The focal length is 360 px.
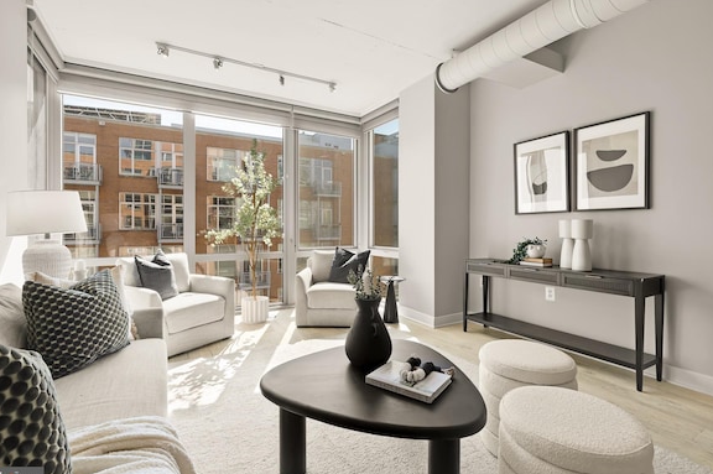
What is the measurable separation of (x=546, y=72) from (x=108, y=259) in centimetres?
480

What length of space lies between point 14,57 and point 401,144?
3543 mm

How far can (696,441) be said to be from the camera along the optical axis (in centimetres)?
191

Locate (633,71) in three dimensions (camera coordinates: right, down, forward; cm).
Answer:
(213, -128, 276)

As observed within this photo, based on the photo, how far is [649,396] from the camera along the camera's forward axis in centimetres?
239

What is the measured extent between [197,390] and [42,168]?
2688 mm

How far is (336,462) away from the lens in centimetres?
175

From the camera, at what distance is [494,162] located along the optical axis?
154 inches

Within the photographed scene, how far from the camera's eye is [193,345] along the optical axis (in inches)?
127

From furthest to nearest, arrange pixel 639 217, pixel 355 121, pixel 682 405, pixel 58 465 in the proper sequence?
pixel 355 121
pixel 639 217
pixel 682 405
pixel 58 465

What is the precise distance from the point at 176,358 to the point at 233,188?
7.25ft

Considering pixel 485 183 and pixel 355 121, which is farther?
pixel 355 121

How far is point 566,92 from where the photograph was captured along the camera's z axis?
3216mm

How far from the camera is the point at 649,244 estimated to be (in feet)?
8.86

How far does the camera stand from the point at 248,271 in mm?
4720

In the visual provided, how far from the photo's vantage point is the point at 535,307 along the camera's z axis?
139 inches

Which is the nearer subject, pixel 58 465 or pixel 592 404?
pixel 58 465

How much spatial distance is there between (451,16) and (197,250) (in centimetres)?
368

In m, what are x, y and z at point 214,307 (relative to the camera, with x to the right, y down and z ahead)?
(-1.35, 0.67, 3.40)

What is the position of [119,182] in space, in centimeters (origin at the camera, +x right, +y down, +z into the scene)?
(-263, -61, 393)

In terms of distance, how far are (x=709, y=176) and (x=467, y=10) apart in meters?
2.06

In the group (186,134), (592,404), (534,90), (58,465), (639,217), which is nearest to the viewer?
(58,465)

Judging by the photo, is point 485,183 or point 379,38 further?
point 485,183
